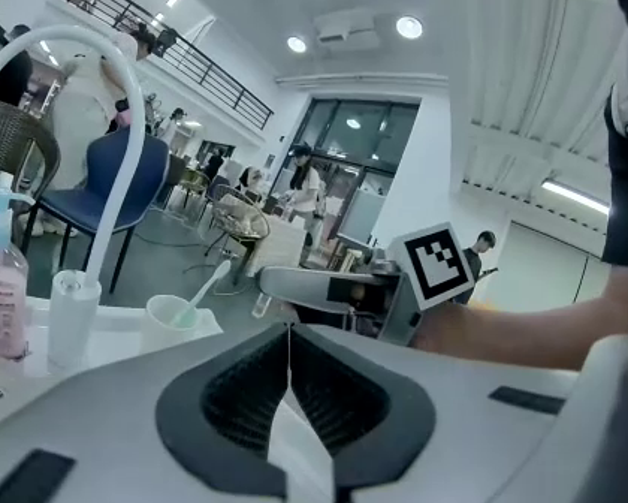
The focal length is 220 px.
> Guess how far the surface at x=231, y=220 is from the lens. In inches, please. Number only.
58.4
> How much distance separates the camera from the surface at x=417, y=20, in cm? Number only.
264.8
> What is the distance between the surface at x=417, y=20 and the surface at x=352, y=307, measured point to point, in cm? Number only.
514.7
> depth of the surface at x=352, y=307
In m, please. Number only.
0.208
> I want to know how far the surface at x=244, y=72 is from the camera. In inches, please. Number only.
192.2
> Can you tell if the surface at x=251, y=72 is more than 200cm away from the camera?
Yes
